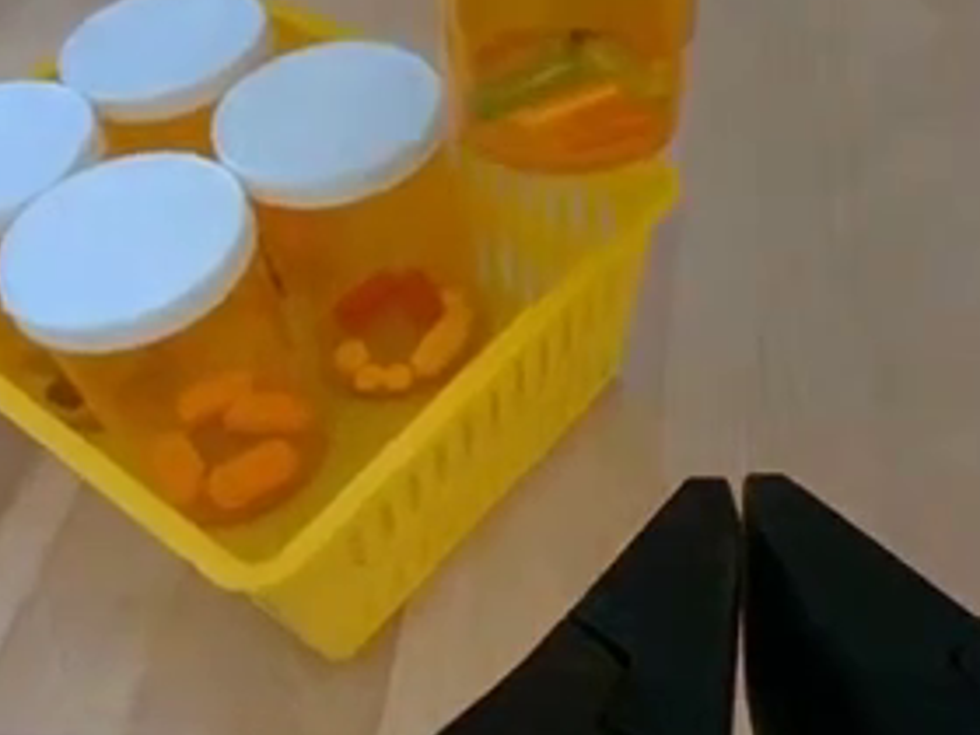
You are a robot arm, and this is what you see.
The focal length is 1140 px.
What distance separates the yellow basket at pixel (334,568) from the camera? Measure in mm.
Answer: Somewhere near 184 millimetres.
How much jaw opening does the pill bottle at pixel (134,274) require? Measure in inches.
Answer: Maybe 1.5 inches.
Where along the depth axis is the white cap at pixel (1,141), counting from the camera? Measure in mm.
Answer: 222 millimetres from the camera.
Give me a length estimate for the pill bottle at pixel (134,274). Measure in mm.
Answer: 75 millimetres, roughly.
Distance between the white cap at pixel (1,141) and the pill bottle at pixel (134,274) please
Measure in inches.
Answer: I get 2.2 inches.
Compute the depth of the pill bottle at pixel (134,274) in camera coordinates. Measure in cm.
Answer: I'd estimate 19.4 centimetres.
